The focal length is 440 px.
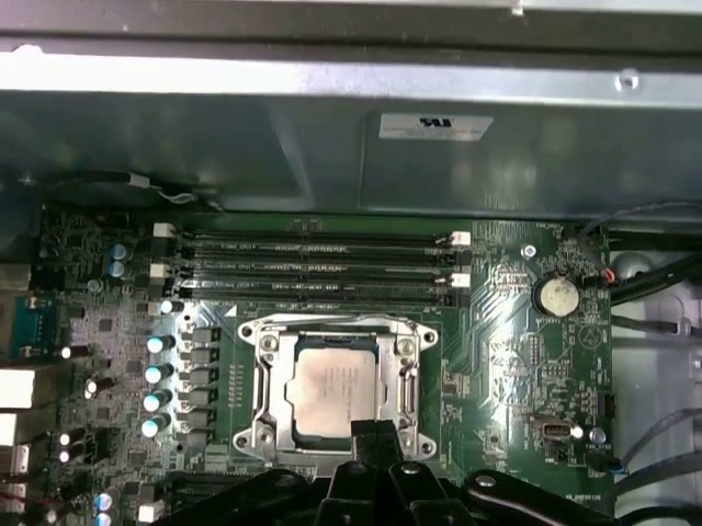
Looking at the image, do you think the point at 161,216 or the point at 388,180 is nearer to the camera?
the point at 388,180

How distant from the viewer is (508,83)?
0.082 meters

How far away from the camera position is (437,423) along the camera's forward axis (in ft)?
0.727

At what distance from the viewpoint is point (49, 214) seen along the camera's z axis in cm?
23.1

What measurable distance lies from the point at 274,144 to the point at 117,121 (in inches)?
1.82

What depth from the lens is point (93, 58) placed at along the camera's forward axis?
82mm

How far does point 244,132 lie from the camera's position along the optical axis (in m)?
0.132

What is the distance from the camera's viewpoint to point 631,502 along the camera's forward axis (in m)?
0.229

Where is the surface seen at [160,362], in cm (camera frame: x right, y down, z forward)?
(-9.7, 4.9, 22.4)

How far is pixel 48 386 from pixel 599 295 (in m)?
0.280

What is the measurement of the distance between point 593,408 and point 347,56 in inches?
8.68

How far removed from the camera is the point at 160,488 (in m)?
0.204

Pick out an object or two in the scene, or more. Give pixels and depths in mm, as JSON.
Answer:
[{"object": "green board", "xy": [516, 363], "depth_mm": 225}, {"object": "silver chip", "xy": [332, 392], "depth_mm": 215}, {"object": "round coin battery", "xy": [556, 294], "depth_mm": 222}]

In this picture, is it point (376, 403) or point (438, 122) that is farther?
point (376, 403)

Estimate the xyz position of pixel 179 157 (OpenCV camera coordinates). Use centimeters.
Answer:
(-6.3, -4.1, 16.0)

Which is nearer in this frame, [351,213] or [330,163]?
[330,163]

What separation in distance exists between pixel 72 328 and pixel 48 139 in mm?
120

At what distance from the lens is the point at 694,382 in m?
0.235
